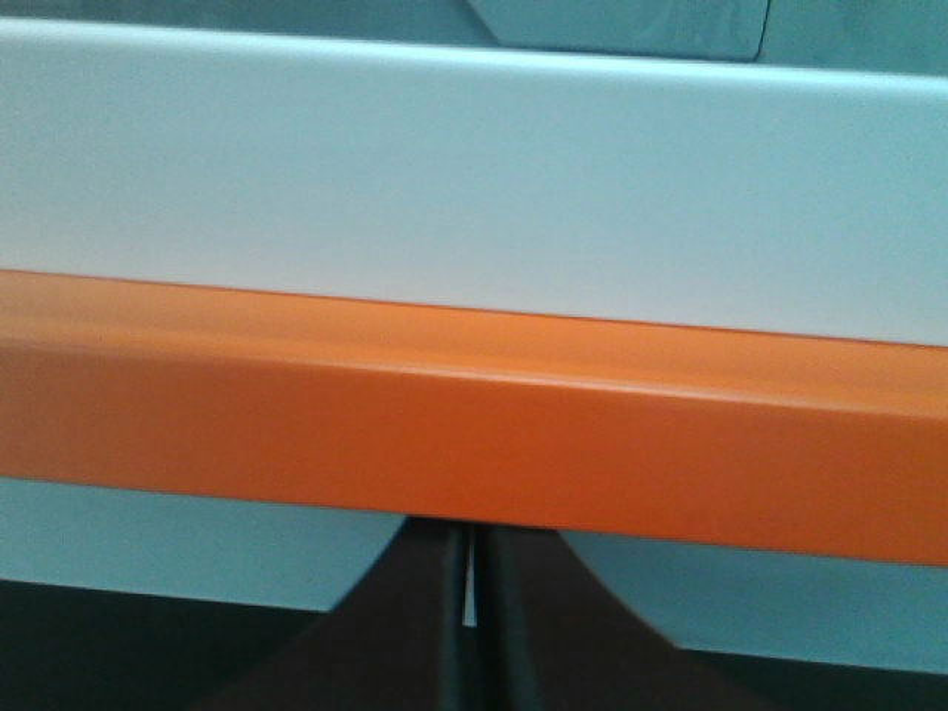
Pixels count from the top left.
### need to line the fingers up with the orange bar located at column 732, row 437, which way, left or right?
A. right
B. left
A.

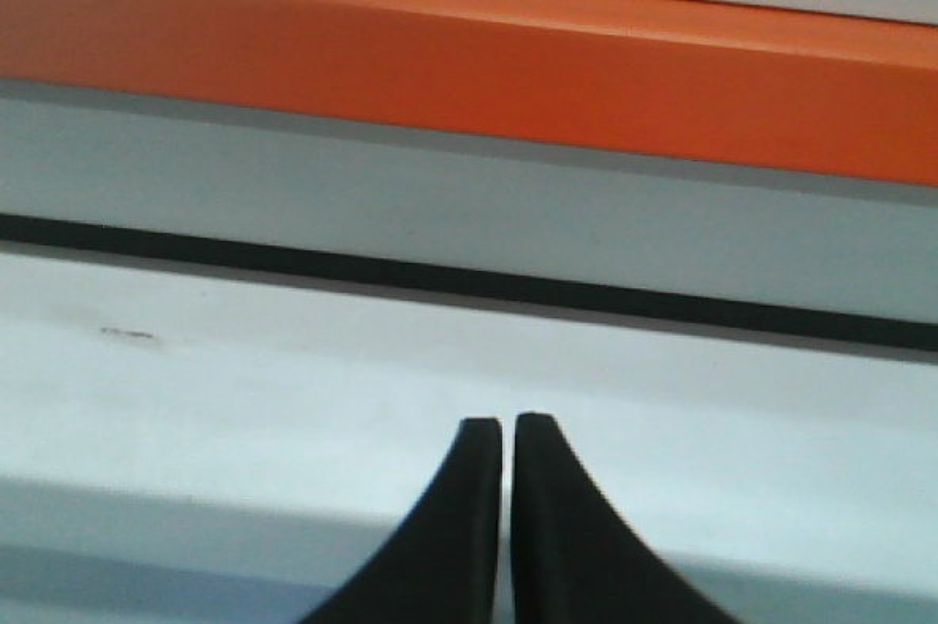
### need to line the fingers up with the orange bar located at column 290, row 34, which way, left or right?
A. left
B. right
A.

